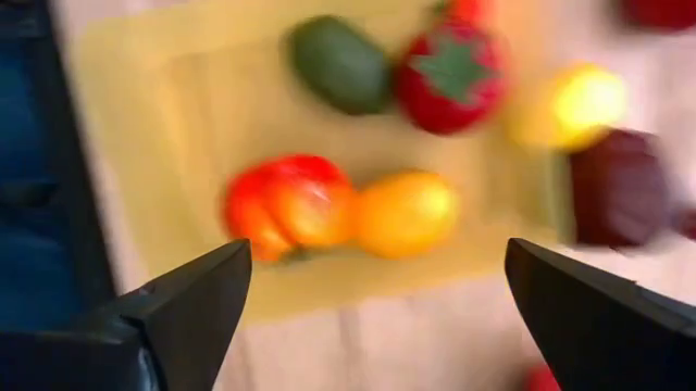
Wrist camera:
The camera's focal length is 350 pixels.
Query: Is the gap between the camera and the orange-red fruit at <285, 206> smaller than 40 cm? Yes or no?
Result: Yes.
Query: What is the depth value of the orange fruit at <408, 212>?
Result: Approx. 22.2 cm.
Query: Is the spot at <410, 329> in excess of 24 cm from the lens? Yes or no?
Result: Yes.
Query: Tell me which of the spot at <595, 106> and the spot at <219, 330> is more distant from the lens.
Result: The spot at <595, 106>.
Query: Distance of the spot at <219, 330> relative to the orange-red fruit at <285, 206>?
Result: Approx. 12.0 cm.
